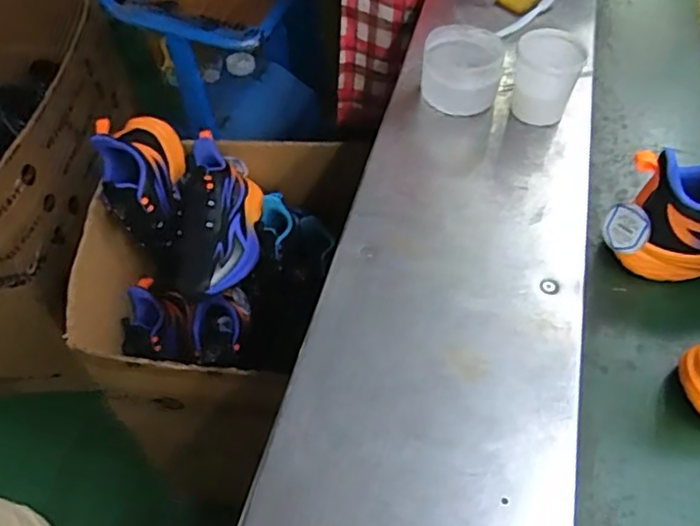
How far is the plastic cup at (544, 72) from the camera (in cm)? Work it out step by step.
Edge pixels: (548, 28), (548, 127)
Physical size ≈ 11.3 cm
Apparent size = 127 − 28 = 99 px
Focal length ≈ 610 px
Distance from the camera = focal length × physical size ÷ apparent size = 610 × 11.3 ÷ 99 = 69.6 cm
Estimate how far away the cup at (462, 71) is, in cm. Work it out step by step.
Edge pixels: (462, 25), (462, 118)
Physical size ≈ 10.9 cm
Apparent size = 118 − 25 = 93 px
Distance from the camera = focal length × physical size ÷ apparent size = 610 × 10.9 ÷ 93 = 71.5 cm
